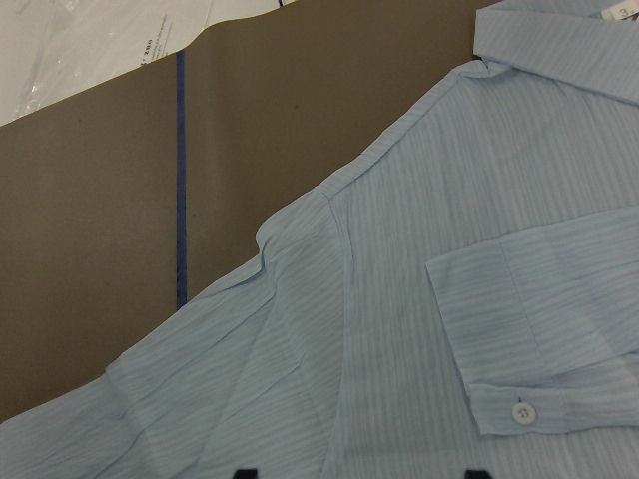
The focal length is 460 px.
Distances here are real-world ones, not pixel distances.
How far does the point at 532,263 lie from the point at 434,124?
0.125 meters

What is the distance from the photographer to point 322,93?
39.2 cm

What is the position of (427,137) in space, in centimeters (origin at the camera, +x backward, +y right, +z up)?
(-34.3, 8.0, 7.5)

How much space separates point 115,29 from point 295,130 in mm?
478

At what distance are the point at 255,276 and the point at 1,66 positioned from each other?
0.722 metres

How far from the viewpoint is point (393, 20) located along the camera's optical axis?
38.7 cm

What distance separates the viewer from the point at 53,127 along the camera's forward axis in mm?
517

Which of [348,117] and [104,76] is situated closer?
[348,117]

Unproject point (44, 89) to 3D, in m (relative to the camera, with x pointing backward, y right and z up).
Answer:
(-0.717, -0.431, 0.232)

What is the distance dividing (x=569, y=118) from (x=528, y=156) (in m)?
0.037

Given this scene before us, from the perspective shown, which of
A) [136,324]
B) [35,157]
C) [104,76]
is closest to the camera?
[136,324]

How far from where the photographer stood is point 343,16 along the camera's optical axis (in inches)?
16.07

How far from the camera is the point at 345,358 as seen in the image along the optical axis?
31.6 cm

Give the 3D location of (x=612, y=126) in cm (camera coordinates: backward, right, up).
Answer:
(-29.8, 18.9, 7.2)

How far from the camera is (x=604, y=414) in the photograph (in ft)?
0.826

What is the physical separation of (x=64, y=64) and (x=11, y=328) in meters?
0.460

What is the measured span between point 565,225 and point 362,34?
0.229 meters

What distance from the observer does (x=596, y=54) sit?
0.314 metres

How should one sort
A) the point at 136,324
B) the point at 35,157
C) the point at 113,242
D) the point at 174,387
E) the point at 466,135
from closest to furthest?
the point at 466,135
the point at 174,387
the point at 136,324
the point at 113,242
the point at 35,157

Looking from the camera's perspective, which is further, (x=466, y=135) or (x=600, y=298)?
(x=466, y=135)

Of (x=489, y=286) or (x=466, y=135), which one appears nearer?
(x=489, y=286)

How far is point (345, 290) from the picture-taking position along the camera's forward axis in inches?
13.02

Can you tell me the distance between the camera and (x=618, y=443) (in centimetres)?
24.7
